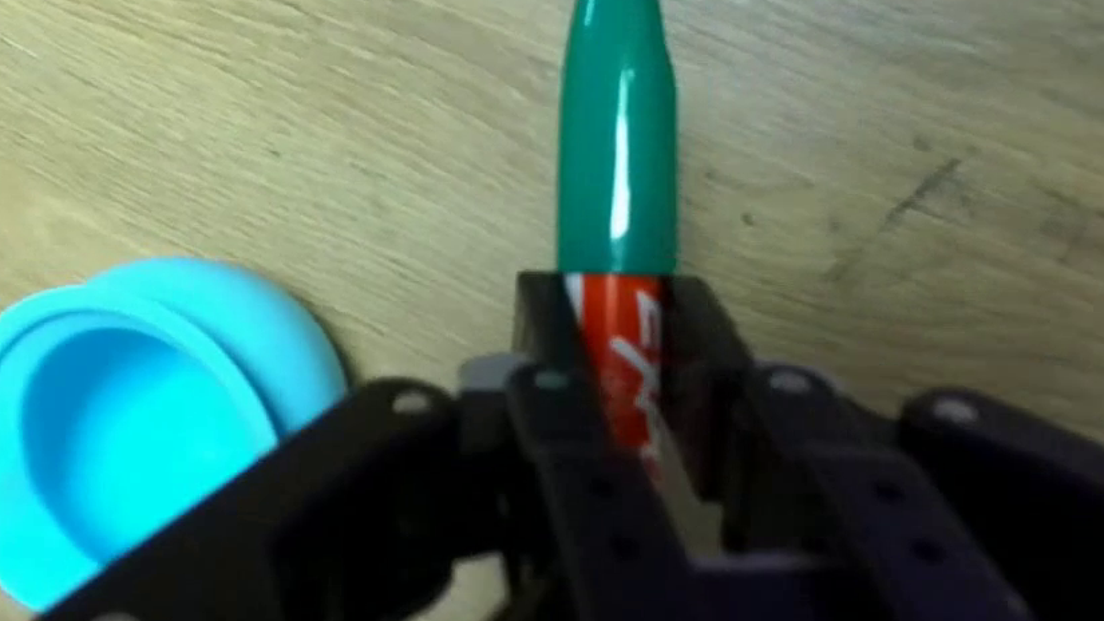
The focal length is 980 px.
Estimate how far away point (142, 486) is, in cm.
29.4
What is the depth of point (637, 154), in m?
0.164
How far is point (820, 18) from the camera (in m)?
0.242
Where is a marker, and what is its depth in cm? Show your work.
Position in the image: (618, 78)
Endpoints: (557, 225), (676, 225)
Size in pixels = 676 - 557 = 119 px
Physical size ≈ 2.0 cm
Distance from the camera = focal length · physical size / size in pixels = 980 · 2.0 / 119 = 16.5 cm
